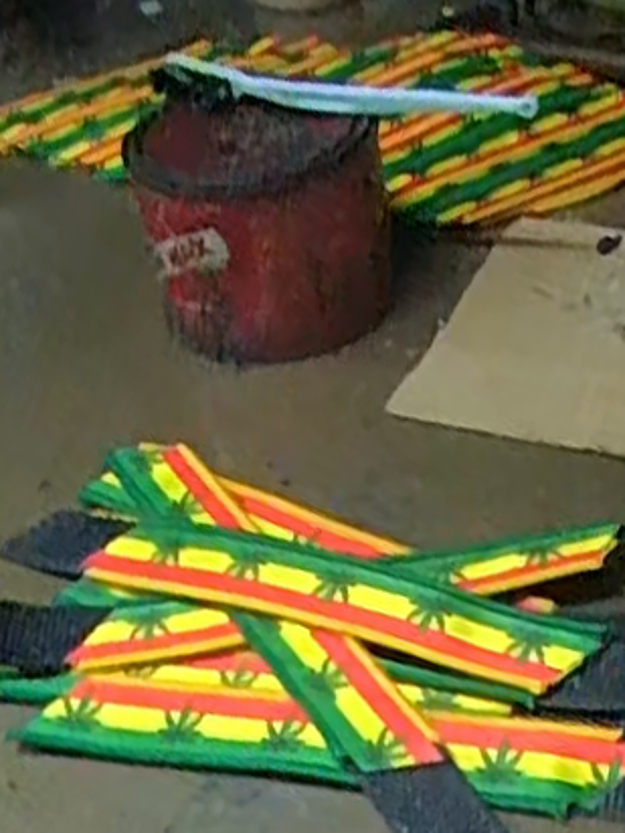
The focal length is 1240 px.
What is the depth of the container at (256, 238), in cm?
53.0
